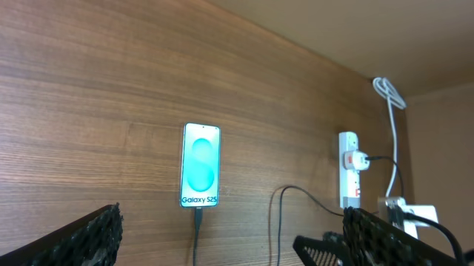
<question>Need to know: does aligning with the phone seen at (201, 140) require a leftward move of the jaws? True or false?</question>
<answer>True</answer>
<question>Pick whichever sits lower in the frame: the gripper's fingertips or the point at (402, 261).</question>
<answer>In the frame, the point at (402, 261) appears lower than the gripper's fingertips.</answer>
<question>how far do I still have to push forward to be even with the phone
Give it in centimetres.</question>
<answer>Estimated 31.5cm.</answer>
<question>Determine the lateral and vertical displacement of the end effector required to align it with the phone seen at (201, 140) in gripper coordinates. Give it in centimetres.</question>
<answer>It's 6.5cm left and 13.0cm down.</answer>
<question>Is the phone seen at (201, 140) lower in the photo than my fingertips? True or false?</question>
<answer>False.</answer>
